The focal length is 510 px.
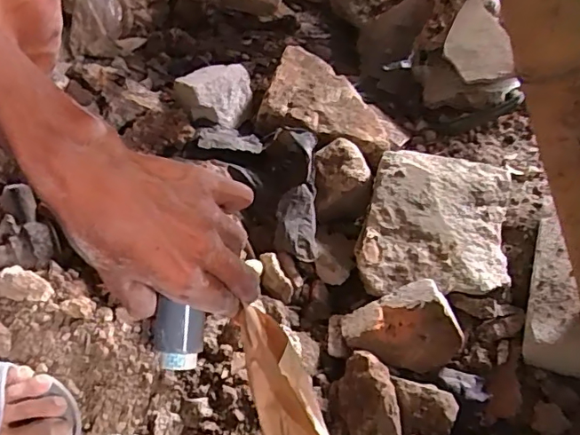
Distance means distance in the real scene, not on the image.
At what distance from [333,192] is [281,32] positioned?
340 millimetres

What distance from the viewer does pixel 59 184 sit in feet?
0.91

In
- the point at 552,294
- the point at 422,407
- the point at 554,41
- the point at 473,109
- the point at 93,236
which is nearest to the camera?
the point at 93,236

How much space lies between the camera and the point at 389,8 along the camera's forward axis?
0.82m

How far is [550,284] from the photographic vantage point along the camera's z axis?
0.54 meters

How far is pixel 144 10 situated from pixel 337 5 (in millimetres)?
312

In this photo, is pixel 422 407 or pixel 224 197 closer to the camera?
pixel 224 197

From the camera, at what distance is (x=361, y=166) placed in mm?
591

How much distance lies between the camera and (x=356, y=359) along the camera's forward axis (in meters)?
0.49

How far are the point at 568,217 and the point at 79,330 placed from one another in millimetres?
447

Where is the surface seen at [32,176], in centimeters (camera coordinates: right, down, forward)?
(-13.8, -2.2, 27.6)

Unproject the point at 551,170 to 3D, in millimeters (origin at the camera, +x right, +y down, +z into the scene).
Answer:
(199, -36, 392)

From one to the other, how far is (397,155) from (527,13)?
0.878ft

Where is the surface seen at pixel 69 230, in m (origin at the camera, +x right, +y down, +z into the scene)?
(-0.125, 0.007, 0.290)

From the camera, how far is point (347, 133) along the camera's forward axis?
0.65 meters

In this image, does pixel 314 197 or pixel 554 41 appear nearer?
pixel 554 41

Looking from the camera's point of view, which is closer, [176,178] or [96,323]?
[176,178]

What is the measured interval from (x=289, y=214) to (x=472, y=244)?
0.20 m

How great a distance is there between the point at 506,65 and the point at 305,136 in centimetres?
34.1

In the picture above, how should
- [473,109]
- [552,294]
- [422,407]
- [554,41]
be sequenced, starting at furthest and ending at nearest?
[473,109]
[552,294]
[422,407]
[554,41]

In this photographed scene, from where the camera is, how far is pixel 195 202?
0.32m

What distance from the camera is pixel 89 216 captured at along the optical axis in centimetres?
28.6

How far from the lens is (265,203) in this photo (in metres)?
0.61
